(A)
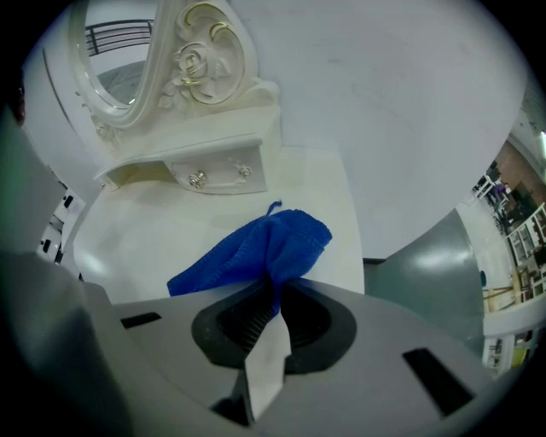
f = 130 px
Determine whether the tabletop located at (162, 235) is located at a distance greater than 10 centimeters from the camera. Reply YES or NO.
YES
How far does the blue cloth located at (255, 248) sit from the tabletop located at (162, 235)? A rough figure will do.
The distance is about 17 centimeters.
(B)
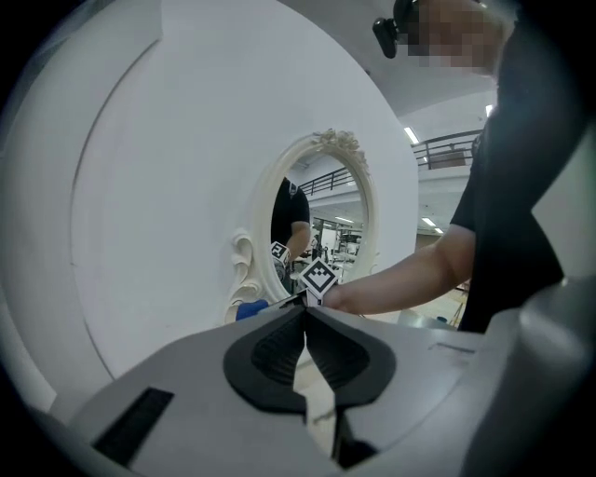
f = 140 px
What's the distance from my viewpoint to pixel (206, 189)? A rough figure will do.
It's roughly 31 centimeters from the lens.
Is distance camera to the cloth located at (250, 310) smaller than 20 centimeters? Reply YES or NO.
NO
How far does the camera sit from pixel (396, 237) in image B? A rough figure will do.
Estimated at 71 centimeters.
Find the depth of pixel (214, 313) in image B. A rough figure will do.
Depth: 34 centimeters.
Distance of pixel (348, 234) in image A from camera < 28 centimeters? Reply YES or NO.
YES
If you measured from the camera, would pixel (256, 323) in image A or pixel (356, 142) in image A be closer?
Closer: pixel (256, 323) in image A
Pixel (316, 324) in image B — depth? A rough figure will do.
The camera is 9 centimeters from pixel (316, 324) in image B.
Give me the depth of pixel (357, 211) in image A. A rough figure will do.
Approximately 39 centimeters.
